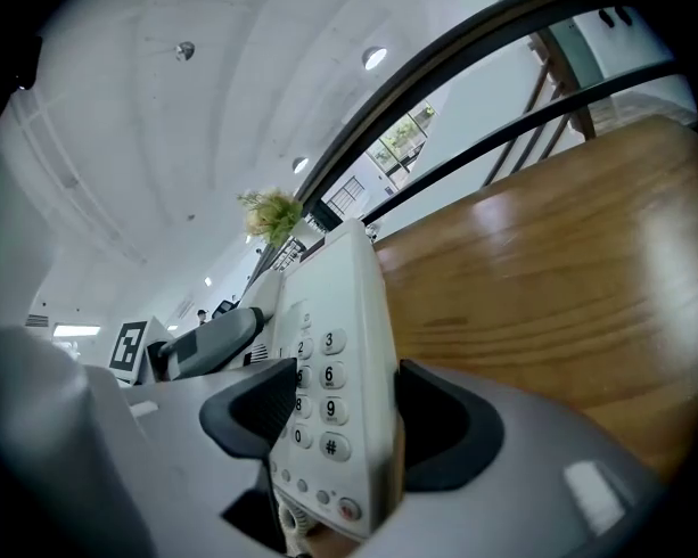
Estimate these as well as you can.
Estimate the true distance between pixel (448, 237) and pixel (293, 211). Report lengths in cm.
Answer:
40.2
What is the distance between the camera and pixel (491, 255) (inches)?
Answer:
9.1
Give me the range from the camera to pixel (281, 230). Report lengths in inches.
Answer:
16.9
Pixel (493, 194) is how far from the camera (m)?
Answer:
0.302
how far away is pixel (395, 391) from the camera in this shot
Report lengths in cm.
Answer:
7.7
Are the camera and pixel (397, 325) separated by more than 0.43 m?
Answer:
no
